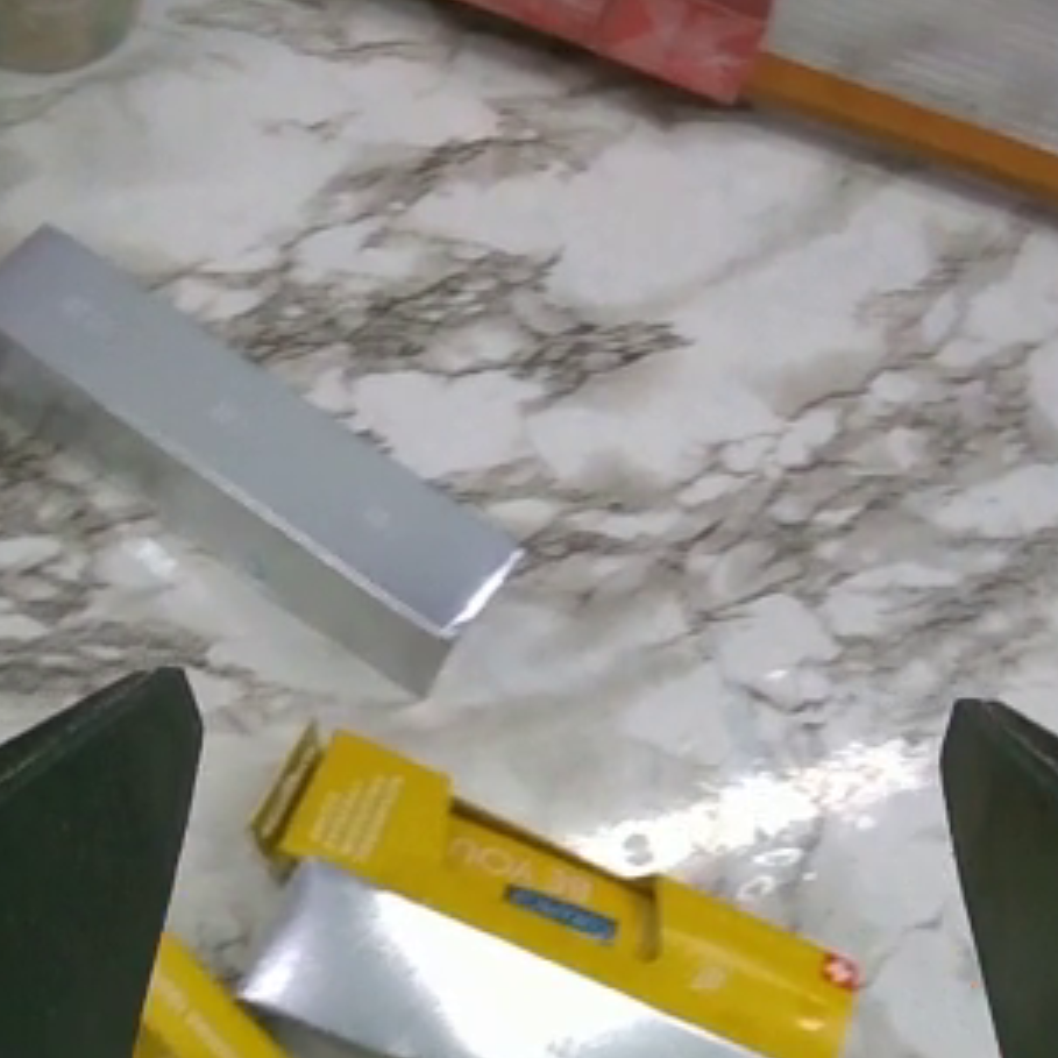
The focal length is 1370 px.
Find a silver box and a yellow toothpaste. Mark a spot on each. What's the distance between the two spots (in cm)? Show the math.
Silver box: at (106, 368), depth ≈ 37.9 cm
Yellow toothpaste: at (354, 804), depth ≈ 35.7 cm
Difference across the image ≈ 13.8 cm
Depth difference = 37.9 − 35.7 = 2.2 cm
Straight-line distance = √(difference across the image² + depth difference²) = √(13.8² + 2.2²) = 14.0 cm
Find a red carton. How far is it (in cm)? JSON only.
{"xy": [689, 15], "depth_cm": 49.1}
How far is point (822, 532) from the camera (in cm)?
48.1
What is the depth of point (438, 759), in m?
0.405
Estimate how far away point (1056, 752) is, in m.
0.123
